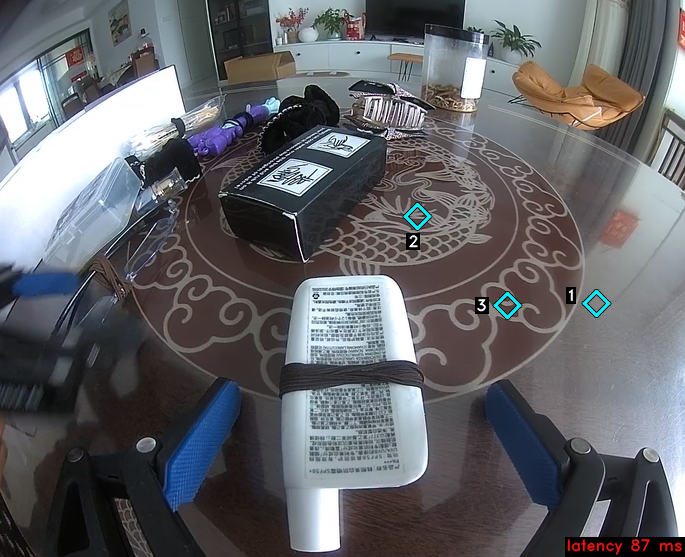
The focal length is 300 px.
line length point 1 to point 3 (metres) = 0.069
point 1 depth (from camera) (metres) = 0.129
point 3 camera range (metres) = 0.133
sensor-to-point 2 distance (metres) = 0.179
